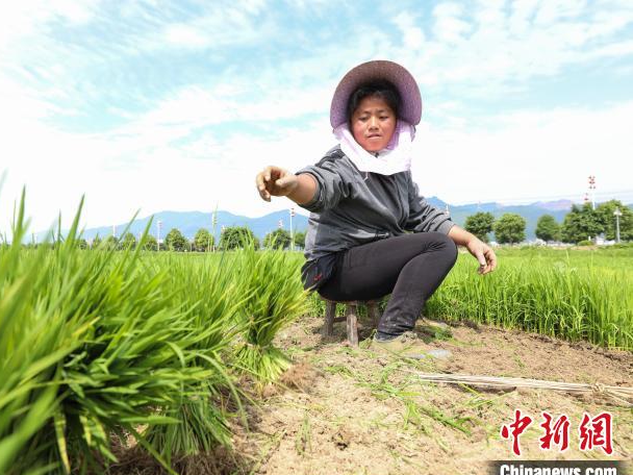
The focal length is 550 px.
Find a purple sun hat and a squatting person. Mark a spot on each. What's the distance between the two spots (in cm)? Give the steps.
Purple sun hat: at (378, 75), depth ≈ 223.4 cm
Squatting person: at (373, 204), depth ≈ 215.0 cm
Difference in the image plane ≈ 53.5 cm
Depth difference = 223.4 − 215.0 = 8.4 cm
Total distance = √(difference in the image plane² + depth difference²) = √(53.5² + 8.4²) = 54.2 cm
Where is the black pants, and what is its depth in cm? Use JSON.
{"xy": [394, 275], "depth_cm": 216.4}
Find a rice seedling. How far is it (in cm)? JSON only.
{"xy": [268, 309], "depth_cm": 156.0}
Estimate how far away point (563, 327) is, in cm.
241.4
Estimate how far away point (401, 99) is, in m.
2.277
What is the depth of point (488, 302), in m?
2.623
